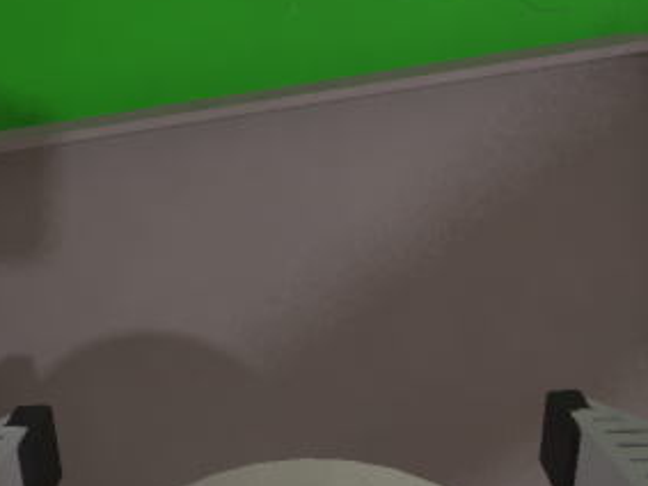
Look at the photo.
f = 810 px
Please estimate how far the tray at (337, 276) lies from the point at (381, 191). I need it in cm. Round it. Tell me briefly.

3 cm or so.

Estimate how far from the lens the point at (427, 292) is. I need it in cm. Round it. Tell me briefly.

About 22 cm.

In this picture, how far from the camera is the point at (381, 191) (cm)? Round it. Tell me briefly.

Maybe 21 cm.

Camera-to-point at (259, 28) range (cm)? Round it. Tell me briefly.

20 cm or so.

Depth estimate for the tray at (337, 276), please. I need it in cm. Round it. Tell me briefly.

Around 22 cm.

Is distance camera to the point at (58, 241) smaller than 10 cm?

no

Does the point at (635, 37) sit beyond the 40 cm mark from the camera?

no

